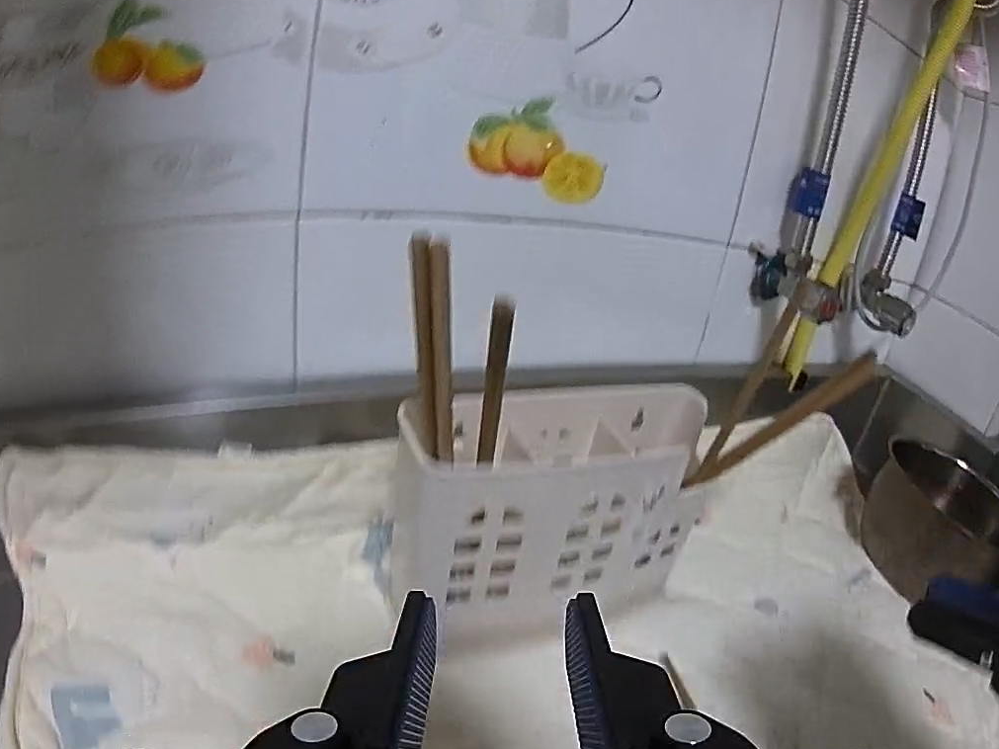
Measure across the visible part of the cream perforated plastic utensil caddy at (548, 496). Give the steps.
Actual size ≈ 14.8 cm
Edge pixels: (545, 389), (553, 630)
Size in pixels = sqrt((553 - 545)^2 + (630 - 389)^2) = 241 px
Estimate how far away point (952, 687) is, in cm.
36.1
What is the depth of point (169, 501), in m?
0.331
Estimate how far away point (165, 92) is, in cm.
24.9
